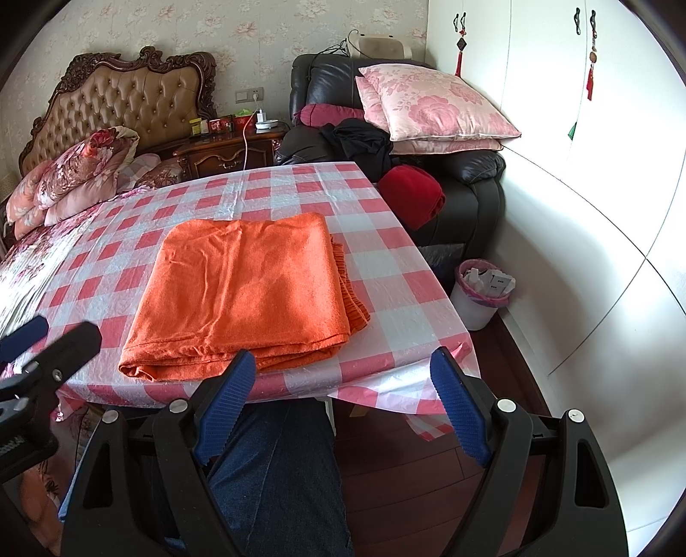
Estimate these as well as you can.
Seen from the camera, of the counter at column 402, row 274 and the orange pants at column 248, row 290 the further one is the counter.
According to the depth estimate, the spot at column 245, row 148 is 1074mm from the camera.
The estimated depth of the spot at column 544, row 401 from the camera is 734mm.
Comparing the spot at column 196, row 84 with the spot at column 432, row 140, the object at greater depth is the spot at column 196, row 84.
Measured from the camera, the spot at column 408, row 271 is 363mm away.
